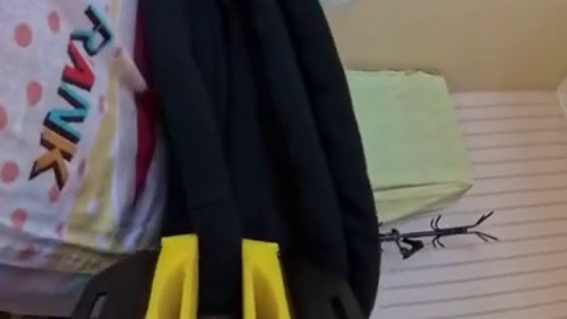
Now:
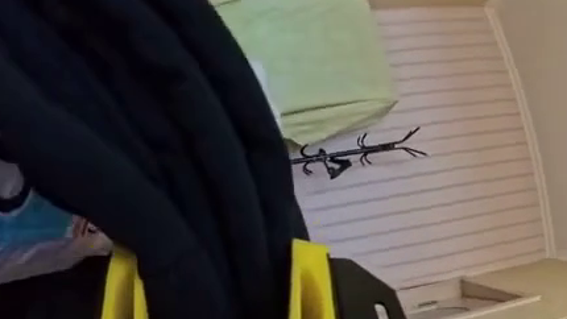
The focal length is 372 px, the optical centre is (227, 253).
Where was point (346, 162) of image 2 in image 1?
[418, 243]
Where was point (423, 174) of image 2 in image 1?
[493, 260]
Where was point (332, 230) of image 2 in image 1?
[401, 309]
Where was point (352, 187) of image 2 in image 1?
[423, 269]
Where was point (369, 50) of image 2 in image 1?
[448, 134]
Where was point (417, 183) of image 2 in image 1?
[487, 269]
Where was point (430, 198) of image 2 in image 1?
[499, 284]
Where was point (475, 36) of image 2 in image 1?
[548, 121]
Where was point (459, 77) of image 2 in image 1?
[532, 162]
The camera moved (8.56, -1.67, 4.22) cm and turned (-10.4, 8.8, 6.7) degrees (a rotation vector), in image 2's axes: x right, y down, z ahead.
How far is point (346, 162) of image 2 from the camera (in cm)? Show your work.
Same point in image 1: (418, 243)
Lens distortion: too large to triangulate
Estimated depth ≈ 235.3 cm
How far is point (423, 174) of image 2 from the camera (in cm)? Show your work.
Same point in image 1: (493, 260)
Lens distortion: too large to triangulate
Estimated depth ≈ 232.6 cm
